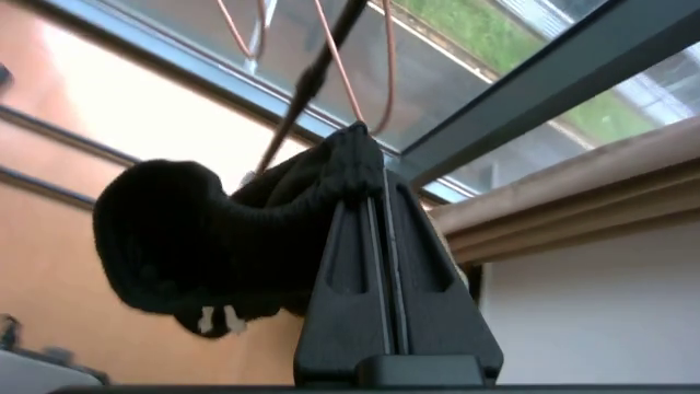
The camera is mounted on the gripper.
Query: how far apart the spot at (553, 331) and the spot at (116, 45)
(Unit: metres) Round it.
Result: 1.73
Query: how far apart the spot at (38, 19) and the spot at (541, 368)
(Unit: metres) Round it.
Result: 1.95
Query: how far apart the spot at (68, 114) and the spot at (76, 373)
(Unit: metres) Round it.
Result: 0.77
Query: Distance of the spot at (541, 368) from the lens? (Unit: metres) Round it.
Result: 1.11
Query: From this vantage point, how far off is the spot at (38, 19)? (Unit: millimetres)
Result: 1113
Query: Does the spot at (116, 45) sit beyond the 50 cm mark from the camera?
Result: yes
